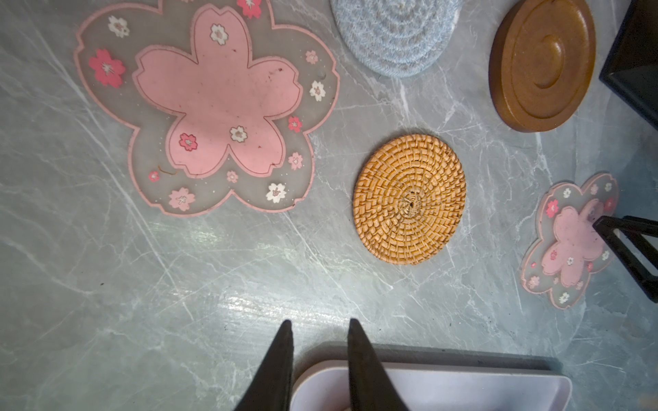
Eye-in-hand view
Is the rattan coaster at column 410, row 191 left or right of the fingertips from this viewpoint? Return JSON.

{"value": "right"}

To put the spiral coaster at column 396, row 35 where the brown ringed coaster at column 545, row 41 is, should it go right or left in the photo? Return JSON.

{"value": "right"}

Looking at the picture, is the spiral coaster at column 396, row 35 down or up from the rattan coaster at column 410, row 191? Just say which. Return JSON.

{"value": "up"}

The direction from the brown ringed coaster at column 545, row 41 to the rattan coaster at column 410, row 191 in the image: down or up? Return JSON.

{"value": "down"}

